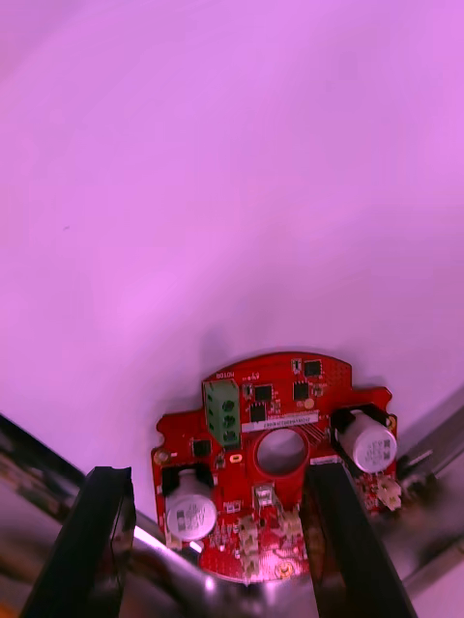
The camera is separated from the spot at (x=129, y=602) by 6 inches.
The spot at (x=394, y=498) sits 6 inches from the camera.
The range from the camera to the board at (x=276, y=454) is 5 inches.
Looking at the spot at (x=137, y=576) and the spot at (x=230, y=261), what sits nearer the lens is the spot at (x=230, y=261).
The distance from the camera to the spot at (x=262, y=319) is 5 inches.
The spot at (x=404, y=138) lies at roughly 5 inches from the camera.
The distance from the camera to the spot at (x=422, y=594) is 5 inches.
